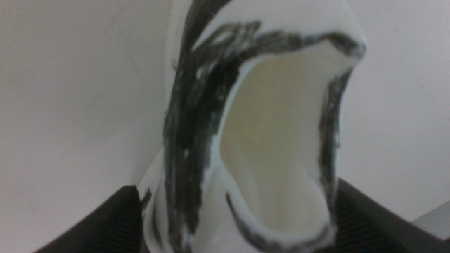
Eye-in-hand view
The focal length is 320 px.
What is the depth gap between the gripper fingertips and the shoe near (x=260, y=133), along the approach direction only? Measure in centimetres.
1.1
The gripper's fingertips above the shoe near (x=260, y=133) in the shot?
no
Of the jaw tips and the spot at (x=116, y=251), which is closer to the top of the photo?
the jaw tips
